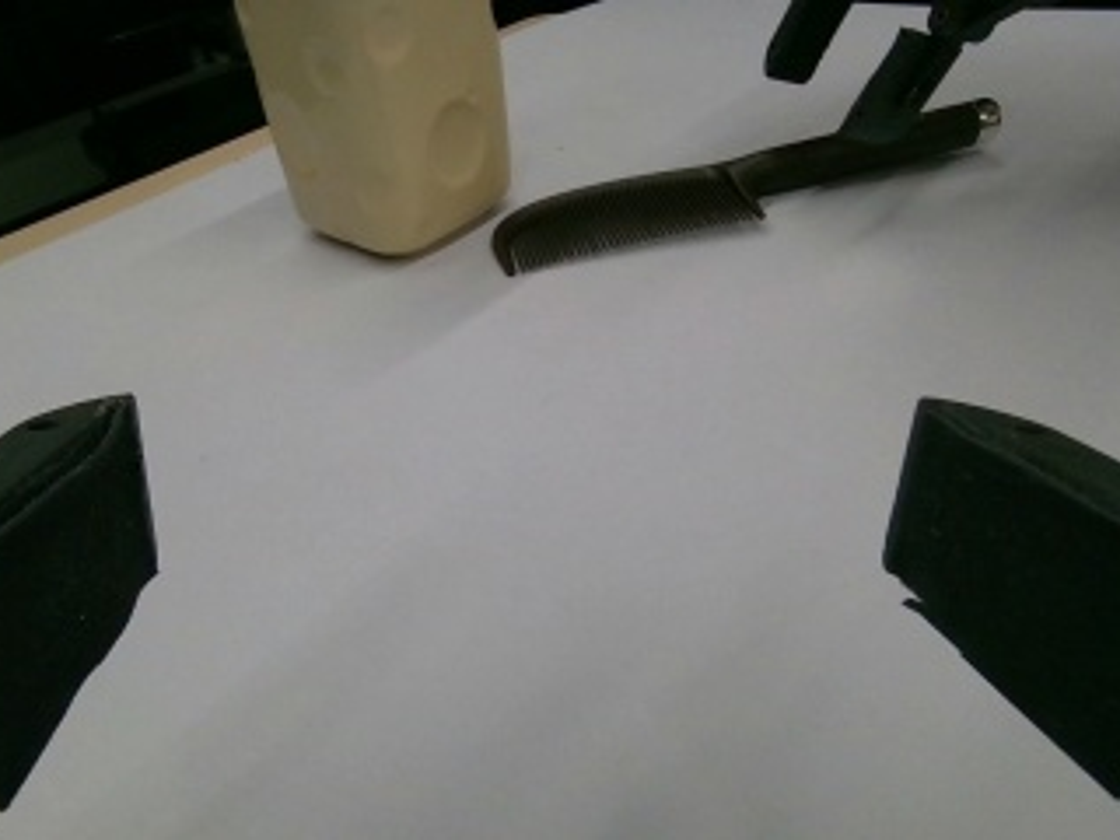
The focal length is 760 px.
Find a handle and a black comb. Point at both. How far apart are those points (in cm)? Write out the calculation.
Handle: pixel (803, 166), depth ≈ 32.2 cm
Black comb: pixel (607, 218), depth ≈ 32.1 cm
Difference across the image ≈ 8.7 cm
Depth difference = 32.2 - 32.1 = 0.1 cm
Total distance = sqrt(difference across the image^2 + depth difference^2) = sqrt(8.7^2 + 0.1^2) = 8.7 cm
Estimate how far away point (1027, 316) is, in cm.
24.6
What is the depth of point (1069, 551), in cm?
7.0
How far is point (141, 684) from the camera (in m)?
0.181
